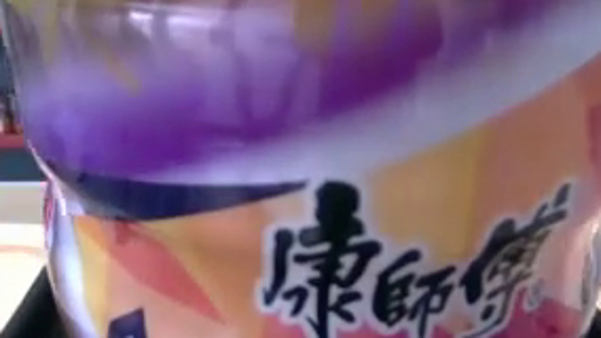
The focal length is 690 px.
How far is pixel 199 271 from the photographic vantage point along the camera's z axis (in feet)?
0.204

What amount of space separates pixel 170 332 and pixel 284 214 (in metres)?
0.018

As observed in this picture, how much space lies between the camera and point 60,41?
0.058 meters

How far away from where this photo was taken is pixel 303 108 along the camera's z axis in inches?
2.15

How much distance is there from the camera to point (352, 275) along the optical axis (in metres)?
0.061

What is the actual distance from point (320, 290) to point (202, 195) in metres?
0.014

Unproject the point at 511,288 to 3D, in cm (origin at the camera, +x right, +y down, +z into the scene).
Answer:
(2.0, 1.2, 6.7)

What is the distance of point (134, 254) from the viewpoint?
0.209ft

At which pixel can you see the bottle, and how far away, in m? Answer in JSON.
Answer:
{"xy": [339, 180], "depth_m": 0.057}

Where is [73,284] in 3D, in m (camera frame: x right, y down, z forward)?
(-0.025, 0.012, 0.072)

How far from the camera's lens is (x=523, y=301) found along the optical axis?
6.9cm

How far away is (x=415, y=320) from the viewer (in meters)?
0.065

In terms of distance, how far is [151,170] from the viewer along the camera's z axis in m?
0.059

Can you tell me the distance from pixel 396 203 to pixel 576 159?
1.7cm
